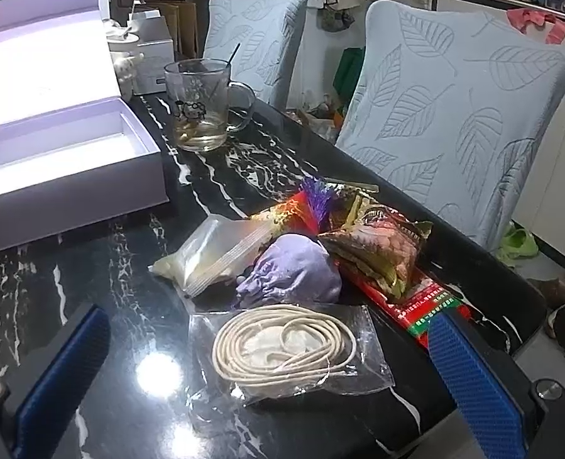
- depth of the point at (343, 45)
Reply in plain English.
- 2.254 m, roughly.
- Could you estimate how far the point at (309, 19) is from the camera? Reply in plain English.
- 2.044 m.
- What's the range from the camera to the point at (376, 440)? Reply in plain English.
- Looks like 0.198 m.
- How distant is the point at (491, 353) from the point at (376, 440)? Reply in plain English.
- It's about 0.145 m.
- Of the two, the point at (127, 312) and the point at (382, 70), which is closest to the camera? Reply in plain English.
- The nearer one is the point at (127, 312).
